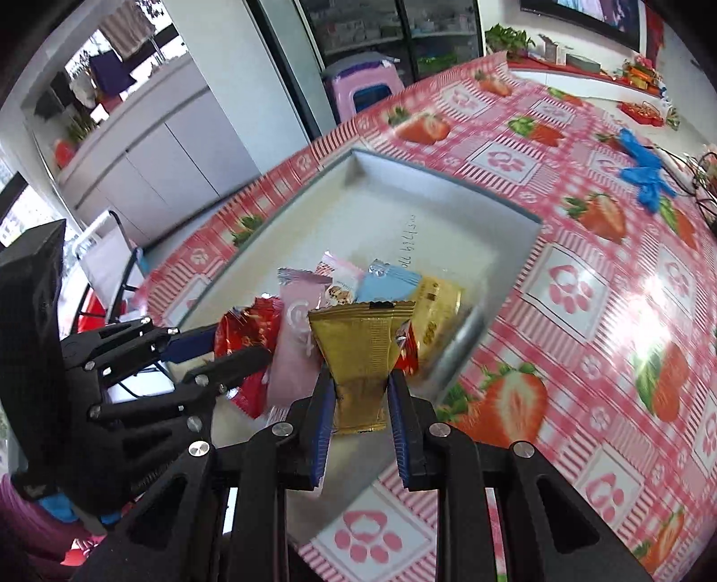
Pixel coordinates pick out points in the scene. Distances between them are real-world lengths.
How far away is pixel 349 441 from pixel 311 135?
1225 millimetres

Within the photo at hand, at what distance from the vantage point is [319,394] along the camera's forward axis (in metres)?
0.096

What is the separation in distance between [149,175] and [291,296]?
144.3 centimetres

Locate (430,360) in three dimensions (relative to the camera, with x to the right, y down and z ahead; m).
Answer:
(0.045, 0.036, 0.174)

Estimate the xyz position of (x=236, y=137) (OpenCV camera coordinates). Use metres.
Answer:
(-0.580, -0.779, 1.010)

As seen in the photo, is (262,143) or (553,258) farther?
(262,143)

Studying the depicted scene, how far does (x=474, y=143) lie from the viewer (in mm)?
284

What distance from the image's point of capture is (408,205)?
0.248 metres

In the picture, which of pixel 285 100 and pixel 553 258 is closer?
pixel 553 258

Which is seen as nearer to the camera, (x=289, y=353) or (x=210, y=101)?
(x=289, y=353)

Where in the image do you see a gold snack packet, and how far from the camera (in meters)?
[361,353], 0.113 meters

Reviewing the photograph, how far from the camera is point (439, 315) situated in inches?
7.12

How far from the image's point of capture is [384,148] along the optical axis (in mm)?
300

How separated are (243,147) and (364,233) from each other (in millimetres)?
1215

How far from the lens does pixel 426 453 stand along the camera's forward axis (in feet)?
0.232

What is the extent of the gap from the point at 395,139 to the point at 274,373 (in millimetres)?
305

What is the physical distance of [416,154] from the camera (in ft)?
0.959

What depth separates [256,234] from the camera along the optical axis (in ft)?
0.776
